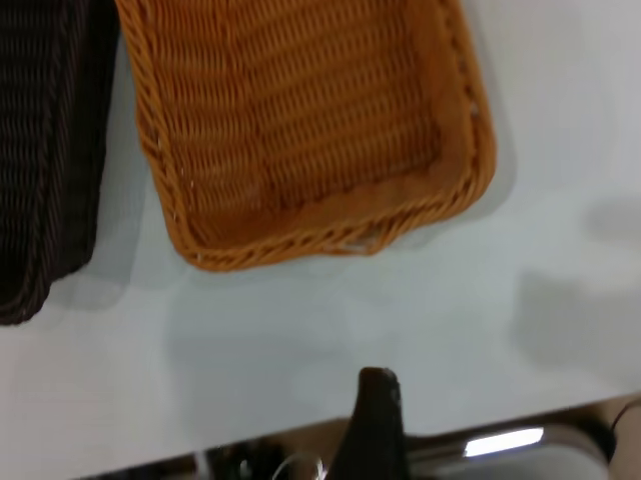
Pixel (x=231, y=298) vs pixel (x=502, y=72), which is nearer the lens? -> pixel (x=502, y=72)
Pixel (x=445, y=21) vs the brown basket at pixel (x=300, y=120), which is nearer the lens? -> pixel (x=445, y=21)
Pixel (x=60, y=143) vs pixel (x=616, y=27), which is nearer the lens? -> pixel (x=616, y=27)
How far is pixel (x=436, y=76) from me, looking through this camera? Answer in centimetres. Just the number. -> 35.9
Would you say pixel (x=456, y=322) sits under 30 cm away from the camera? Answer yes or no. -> no
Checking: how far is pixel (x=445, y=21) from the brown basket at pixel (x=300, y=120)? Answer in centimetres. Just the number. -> 14.1
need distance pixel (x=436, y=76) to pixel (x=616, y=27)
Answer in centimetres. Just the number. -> 11.3
